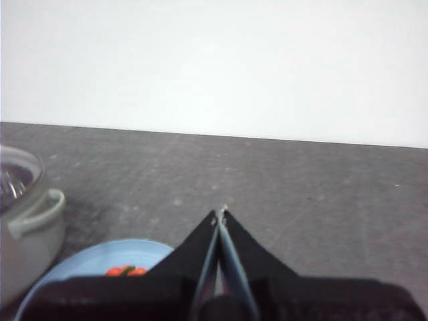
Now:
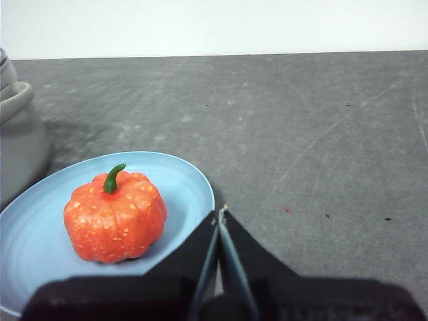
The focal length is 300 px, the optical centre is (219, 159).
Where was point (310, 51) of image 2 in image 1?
[282, 137]
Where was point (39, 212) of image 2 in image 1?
hidden
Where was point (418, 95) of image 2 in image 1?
[363, 193]
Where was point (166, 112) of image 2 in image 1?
[160, 194]
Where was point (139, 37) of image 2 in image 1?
[138, 114]
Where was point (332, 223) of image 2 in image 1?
hidden
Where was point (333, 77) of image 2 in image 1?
[299, 168]
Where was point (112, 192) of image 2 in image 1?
hidden
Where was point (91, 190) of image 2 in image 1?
hidden
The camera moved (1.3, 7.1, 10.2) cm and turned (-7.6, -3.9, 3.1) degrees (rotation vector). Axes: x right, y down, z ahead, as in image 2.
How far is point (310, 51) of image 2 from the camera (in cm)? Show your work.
Same point in image 1: (282, 137)
Lens distortion: small
Corrected for the turn = (282, 137) rotated by (7.6, 3.9, -3.1) degrees = (303, 92)
Disparity in y = 92 - 51 = 41 px
Pixels from centre = 92 - 159 = -67 px
Depth = (focal length * move down - pixels from centre * move ahead) / disparity = (300 * 7.1 - (-67) * 10.2) / 41 = (2130 - (-683.4)) / 41 = 2813.4 / 41 = 68.6 cm
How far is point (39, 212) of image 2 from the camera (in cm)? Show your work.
Same point in image 1: hidden, so can't triangulate
Depth ~ 30.2 cm
